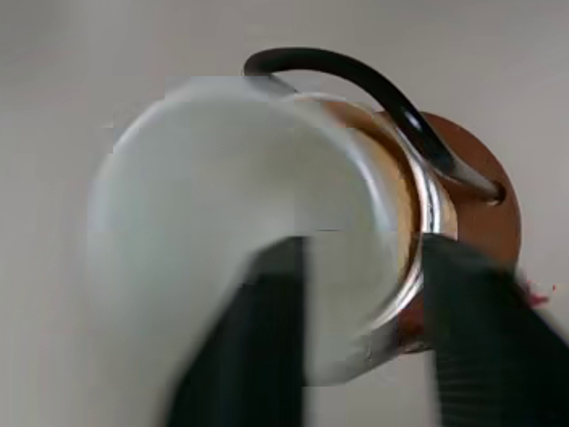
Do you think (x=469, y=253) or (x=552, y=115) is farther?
(x=552, y=115)

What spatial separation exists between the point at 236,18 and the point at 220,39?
13 mm

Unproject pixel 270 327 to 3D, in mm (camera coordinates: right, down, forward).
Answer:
(-2, 15, 82)

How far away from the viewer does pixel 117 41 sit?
0.339m

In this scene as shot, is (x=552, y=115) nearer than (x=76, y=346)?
Yes

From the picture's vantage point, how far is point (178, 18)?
1.063 feet

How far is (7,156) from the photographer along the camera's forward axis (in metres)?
0.368

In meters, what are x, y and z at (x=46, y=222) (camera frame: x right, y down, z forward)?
(-0.132, 0.005, 0.354)

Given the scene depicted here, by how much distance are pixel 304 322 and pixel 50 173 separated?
0.986 ft

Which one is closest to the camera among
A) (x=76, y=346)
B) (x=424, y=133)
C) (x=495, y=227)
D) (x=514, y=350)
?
(x=514, y=350)

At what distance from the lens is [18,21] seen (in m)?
0.368

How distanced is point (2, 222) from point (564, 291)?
0.299 metres

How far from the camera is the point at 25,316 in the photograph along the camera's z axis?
35.9 cm

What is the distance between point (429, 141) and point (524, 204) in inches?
4.57

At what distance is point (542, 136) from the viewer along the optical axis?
0.255 m

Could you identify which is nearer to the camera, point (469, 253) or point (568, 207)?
point (469, 253)

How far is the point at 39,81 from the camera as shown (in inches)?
14.17

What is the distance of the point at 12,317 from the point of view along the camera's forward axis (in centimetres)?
36.2

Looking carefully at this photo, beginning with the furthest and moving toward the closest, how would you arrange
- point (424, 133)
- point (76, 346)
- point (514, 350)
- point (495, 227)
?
point (76, 346) → point (495, 227) → point (424, 133) → point (514, 350)

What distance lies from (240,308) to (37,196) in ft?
0.995

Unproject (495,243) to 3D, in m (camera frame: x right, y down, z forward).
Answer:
(0.083, 0.012, 0.249)

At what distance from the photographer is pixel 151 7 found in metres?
0.331
